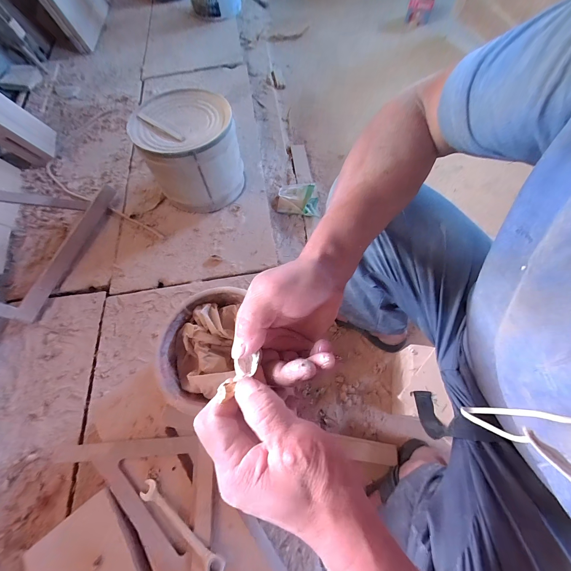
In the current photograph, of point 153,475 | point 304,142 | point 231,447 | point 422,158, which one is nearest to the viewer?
point 231,447

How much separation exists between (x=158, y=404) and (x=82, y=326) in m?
0.352

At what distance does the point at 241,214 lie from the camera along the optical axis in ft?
2.689

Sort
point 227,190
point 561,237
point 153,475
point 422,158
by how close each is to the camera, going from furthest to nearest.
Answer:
1. point 227,190
2. point 153,475
3. point 422,158
4. point 561,237

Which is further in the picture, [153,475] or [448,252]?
[153,475]

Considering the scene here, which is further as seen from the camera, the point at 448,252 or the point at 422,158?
the point at 448,252

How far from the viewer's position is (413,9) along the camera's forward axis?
1.193 meters

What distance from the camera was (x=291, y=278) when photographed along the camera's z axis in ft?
0.672

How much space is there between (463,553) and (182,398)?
40.7 centimetres

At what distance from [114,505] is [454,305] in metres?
0.662

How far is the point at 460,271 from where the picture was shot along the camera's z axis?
379mm

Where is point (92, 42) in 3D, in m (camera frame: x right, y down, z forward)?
(-0.936, -1.179, 1.248)

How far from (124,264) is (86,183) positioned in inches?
14.71

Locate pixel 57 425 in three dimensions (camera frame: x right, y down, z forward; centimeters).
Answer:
(-52.1, 31.9, 58.5)

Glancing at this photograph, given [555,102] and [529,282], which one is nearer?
[555,102]

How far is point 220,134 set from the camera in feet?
2.079

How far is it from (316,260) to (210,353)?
35.4cm

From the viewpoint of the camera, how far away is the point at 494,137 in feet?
0.760

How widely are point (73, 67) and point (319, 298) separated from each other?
1.717m

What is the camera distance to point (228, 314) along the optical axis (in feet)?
1.733

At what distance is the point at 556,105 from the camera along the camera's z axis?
0.192 meters

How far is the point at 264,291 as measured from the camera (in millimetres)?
201

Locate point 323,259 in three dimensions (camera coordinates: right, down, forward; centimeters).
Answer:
(3.4, -2.3, 22.9)
